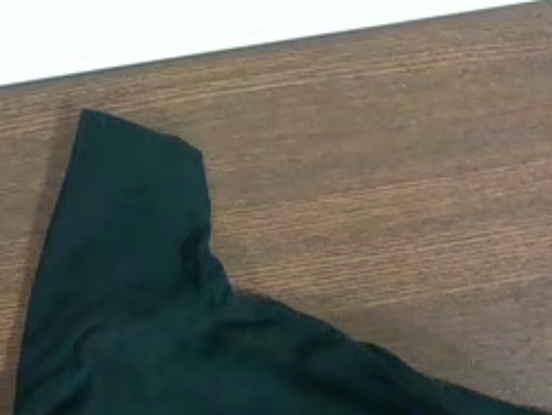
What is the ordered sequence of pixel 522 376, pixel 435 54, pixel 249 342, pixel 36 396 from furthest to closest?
pixel 435 54 > pixel 522 376 > pixel 249 342 > pixel 36 396

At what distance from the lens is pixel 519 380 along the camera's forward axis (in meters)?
0.375

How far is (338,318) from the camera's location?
0.368 meters

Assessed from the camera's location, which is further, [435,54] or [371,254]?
[435,54]

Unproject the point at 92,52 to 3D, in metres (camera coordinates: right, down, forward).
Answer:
(-0.093, -0.079, 0.364)

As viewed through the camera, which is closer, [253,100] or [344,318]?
[344,318]

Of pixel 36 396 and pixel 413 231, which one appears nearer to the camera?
pixel 36 396

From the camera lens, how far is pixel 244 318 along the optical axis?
35.3cm

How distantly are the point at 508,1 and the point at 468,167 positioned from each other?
97mm

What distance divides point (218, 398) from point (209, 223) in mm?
87

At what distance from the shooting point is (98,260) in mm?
349

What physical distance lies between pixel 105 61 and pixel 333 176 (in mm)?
133

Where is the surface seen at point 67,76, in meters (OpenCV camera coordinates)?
(-0.111, -0.071, 0.380)

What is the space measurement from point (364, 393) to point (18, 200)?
196 millimetres

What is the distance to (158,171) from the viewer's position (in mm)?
370

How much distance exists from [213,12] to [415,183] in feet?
0.441

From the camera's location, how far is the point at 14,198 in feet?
1.164

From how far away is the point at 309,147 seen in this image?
0.393 m

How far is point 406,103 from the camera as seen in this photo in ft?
1.347

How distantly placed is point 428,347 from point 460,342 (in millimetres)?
15

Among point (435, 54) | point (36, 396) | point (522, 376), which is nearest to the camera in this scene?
point (36, 396)

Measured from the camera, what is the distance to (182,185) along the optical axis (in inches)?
14.56

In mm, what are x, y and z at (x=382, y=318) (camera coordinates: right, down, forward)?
(50, 55, 372)
